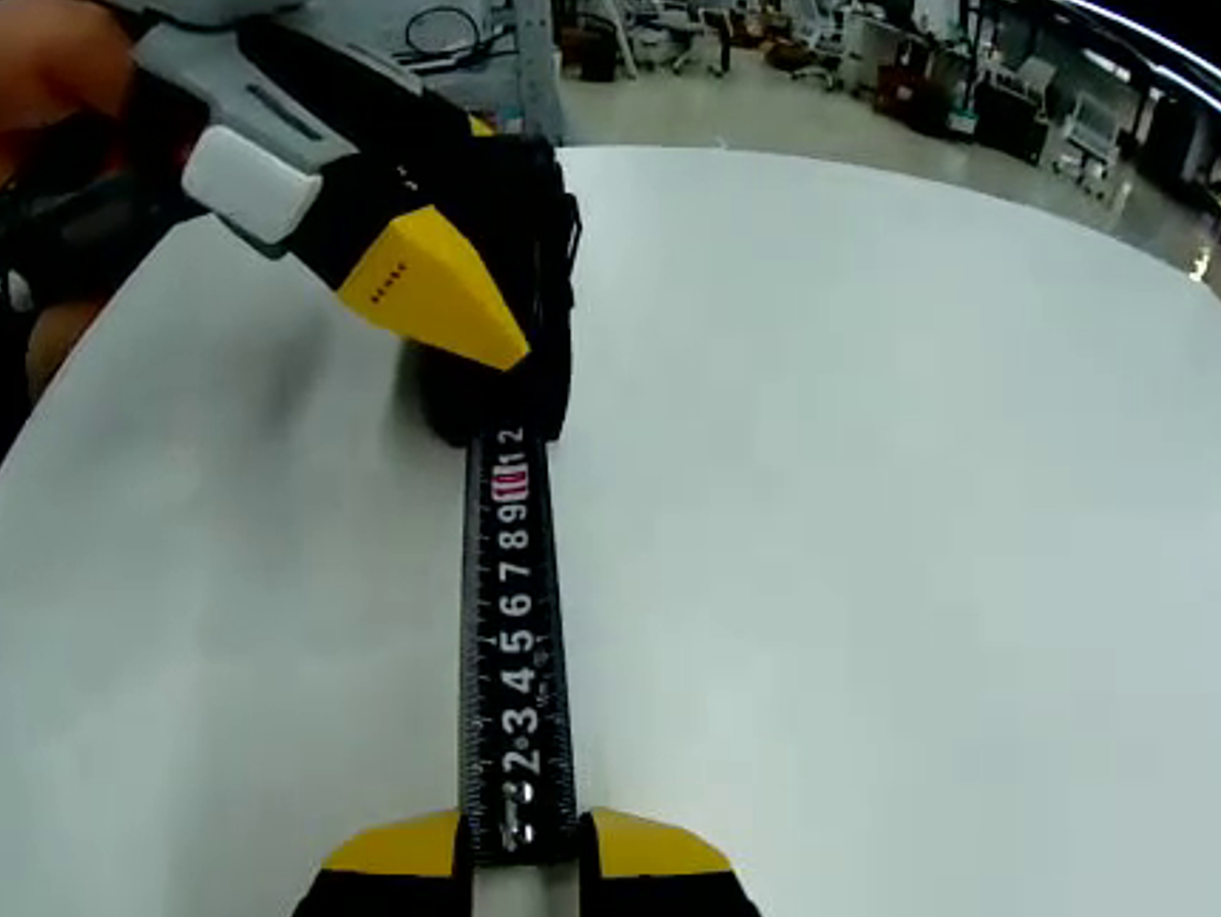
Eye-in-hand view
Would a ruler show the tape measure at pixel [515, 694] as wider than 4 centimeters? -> no
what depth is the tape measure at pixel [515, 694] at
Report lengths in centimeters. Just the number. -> 12.7
